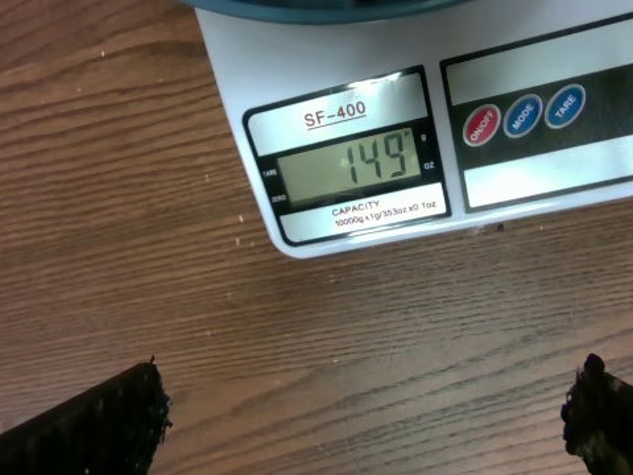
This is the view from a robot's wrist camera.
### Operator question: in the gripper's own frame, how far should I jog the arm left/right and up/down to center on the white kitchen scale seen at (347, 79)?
0.4 inches to the left; 2.2 inches up

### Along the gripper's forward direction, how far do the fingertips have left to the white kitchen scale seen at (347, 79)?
about 3.4 inches

